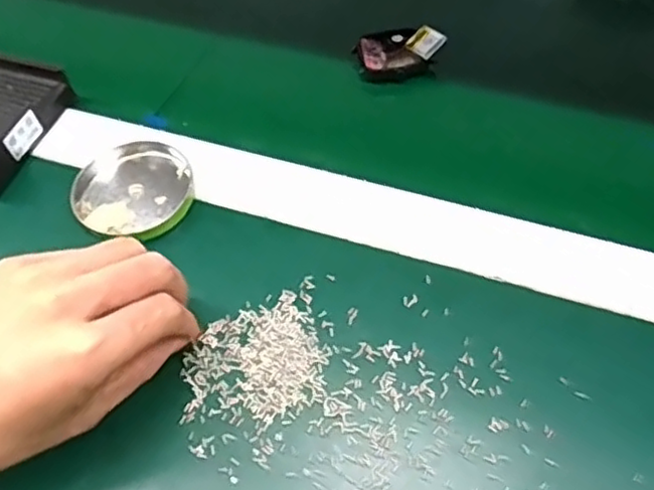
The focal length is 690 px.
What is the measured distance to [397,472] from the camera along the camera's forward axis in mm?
299

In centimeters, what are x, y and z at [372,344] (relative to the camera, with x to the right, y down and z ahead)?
(2.2, 4.9, 33.5)

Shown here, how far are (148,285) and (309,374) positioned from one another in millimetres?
86

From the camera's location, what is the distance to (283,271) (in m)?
0.365

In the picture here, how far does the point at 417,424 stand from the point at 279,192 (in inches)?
6.11

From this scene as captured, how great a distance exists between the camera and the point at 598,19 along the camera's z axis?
102.8 cm

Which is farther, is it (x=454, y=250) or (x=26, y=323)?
(x=454, y=250)

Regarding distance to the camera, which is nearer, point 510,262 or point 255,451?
point 255,451

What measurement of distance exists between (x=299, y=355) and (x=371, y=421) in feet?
0.159

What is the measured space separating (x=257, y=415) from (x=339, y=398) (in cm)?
3.9

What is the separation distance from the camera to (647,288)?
33.4 centimetres

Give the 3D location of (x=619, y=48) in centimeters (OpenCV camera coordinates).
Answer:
(44.7, -30.0, 104.9)

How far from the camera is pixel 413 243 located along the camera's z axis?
36.6 centimetres

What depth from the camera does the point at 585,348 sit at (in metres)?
0.322

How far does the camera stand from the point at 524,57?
1077mm

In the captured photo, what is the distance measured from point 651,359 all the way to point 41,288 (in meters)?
0.269

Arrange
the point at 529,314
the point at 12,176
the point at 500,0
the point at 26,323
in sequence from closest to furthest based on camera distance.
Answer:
the point at 26,323
the point at 529,314
the point at 12,176
the point at 500,0

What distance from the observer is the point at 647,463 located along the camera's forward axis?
0.946 ft

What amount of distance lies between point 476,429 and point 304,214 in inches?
5.94

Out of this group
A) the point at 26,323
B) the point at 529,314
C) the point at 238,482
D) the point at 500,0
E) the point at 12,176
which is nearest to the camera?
the point at 26,323

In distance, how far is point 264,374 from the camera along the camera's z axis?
0.332m

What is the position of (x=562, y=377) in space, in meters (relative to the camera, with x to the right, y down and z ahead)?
(0.111, 0.062, 0.315)

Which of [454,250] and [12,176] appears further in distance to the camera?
[12,176]
